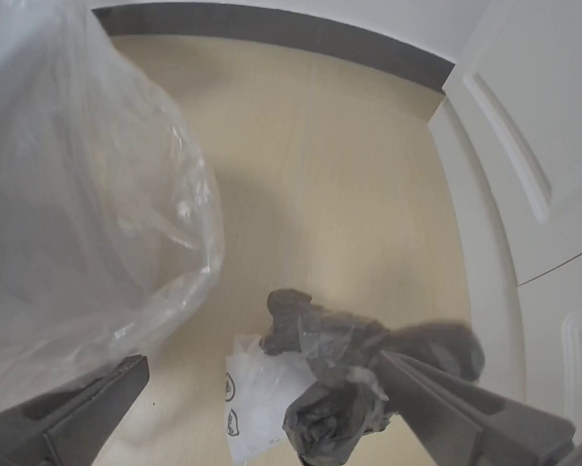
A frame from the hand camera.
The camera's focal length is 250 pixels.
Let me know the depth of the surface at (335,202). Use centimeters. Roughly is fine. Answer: 34 centimeters or so.
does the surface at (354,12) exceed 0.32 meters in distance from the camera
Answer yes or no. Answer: yes
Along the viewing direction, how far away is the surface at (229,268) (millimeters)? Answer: Close to 263 millimeters.
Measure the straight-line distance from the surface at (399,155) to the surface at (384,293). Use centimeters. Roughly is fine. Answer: roughly 26 centimeters
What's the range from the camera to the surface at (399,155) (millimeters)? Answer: That's 418 millimeters.
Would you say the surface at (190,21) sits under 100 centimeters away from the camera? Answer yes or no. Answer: yes
